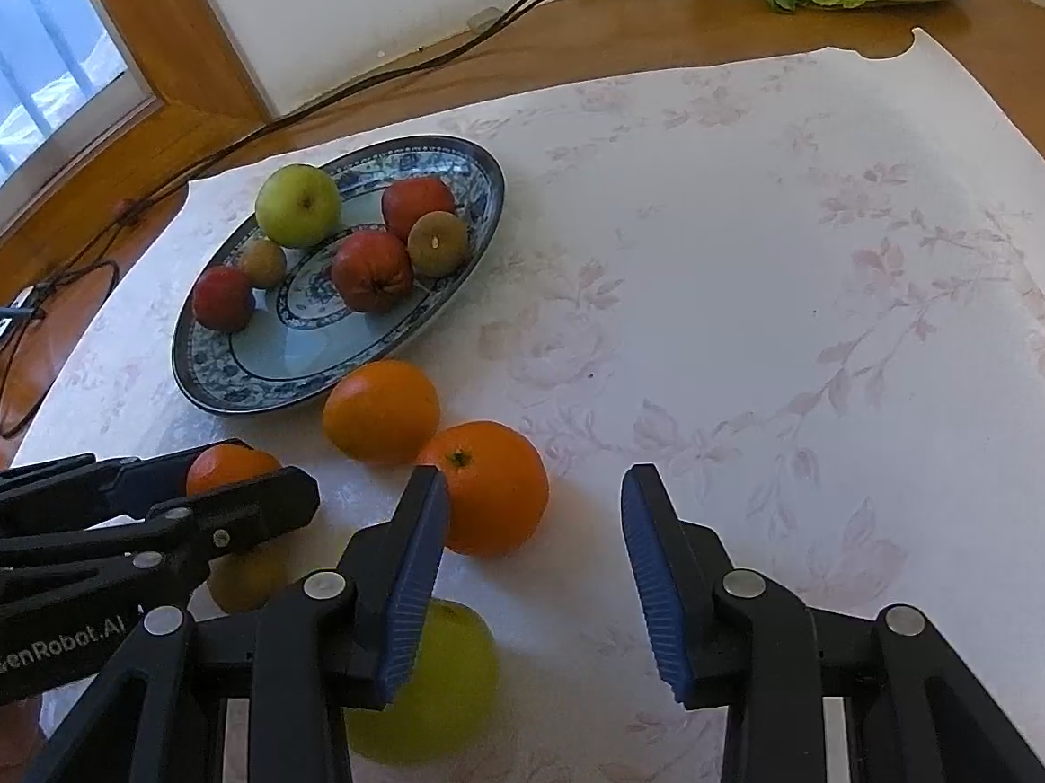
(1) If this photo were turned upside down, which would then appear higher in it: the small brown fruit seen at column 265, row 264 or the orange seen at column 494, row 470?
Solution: The orange
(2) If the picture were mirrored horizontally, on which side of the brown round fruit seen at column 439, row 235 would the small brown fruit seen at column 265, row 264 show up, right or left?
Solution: Right
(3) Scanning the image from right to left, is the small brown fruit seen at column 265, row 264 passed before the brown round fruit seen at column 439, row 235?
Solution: No
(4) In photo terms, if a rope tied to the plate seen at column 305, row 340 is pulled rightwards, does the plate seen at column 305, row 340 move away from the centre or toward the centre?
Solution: Toward the centre
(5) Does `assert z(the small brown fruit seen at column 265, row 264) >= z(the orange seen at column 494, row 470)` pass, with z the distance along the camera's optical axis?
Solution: Yes
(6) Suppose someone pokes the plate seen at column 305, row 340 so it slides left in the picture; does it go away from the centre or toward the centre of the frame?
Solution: Away from the centre
